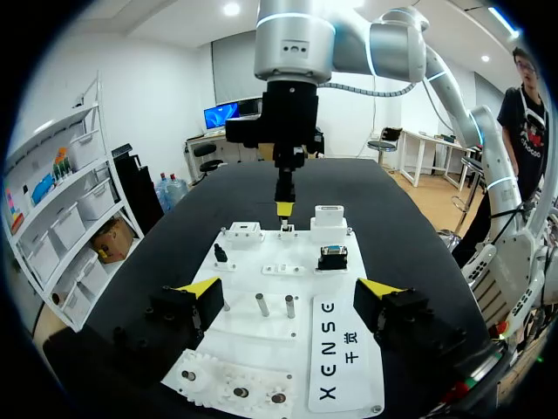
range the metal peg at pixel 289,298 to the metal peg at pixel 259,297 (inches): 1.2
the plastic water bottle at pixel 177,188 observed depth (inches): 66.2
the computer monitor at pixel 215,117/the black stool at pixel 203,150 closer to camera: black stool
